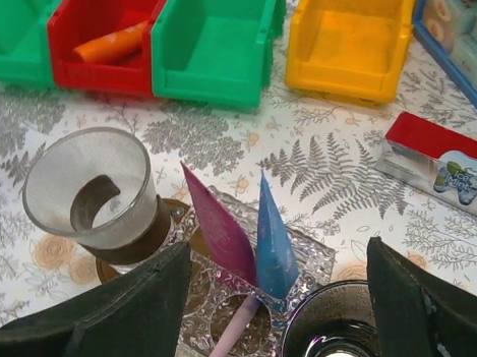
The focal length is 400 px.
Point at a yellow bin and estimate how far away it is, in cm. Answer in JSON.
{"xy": [353, 17], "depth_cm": 52.6}
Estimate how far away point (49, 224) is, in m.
0.255
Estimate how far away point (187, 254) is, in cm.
14.7
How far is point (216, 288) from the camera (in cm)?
25.0
